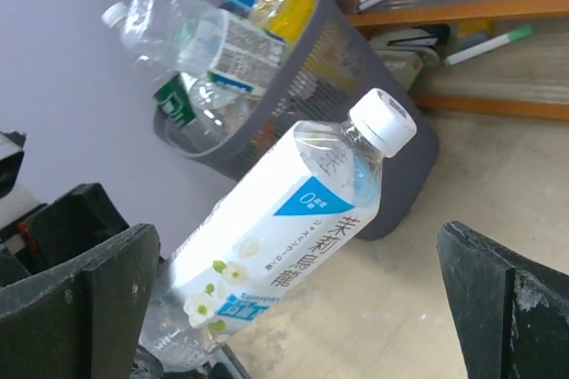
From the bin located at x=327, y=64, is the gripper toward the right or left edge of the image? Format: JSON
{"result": "left"}

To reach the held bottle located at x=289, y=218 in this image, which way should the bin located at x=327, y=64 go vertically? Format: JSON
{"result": "down"}

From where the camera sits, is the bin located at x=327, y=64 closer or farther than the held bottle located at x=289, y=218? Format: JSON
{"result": "farther"}

